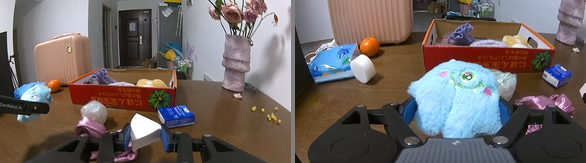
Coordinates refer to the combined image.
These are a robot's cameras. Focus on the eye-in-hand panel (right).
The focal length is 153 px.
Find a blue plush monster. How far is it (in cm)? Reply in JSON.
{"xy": [455, 96], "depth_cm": 12.4}
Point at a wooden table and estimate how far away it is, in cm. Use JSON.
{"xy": [392, 85], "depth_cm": 30.2}
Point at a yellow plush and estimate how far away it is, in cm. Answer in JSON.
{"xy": [515, 41], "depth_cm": 39.2}
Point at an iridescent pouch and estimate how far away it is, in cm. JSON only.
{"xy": [505, 83], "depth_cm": 23.6}
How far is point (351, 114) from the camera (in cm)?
7.4
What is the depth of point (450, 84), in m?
0.131
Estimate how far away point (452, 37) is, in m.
0.366
